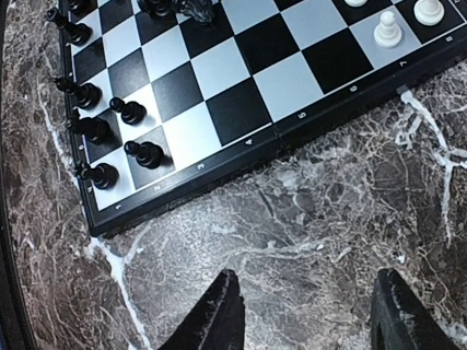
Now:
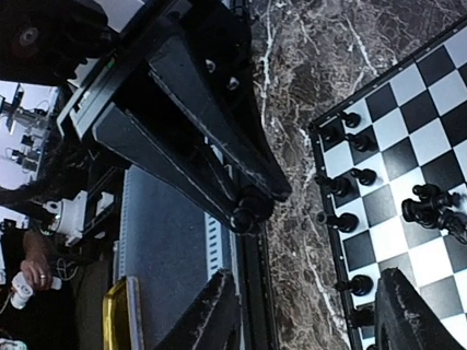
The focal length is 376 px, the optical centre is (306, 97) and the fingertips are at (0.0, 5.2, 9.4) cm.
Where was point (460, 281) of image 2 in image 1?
[198, 66]
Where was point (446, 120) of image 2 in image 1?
out of view
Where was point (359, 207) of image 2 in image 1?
[94, 19]
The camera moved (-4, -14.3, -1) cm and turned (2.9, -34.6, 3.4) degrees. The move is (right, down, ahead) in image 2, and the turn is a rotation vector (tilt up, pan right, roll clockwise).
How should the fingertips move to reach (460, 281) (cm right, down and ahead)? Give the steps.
In image 1: (198, 66)
Lens distortion: too large to triangulate
Depth ≈ 23.7 cm
Right of the camera ≈ 11.4 cm
Down from the camera ≈ 13.5 cm
Offset = (right, down, depth) − fingertips = (11.4, 13.5, 23.7) − (0.0, 5.2, 9.4) = (11.4, 8.3, 14.3) cm
Between the fingers? no
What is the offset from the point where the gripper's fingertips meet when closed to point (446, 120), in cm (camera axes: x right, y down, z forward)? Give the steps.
In image 1: out of view, so can't triangulate
Depth ≈ 29.8 cm
Right of the camera ≈ 11.7 cm
Down from the camera ≈ 2.0 cm
Offset = (right, down, depth) − fingertips = (11.7, 2.0, 29.8) − (0.0, 5.2, 9.4) = (11.7, -3.2, 20.4) cm
Between the fingers? no
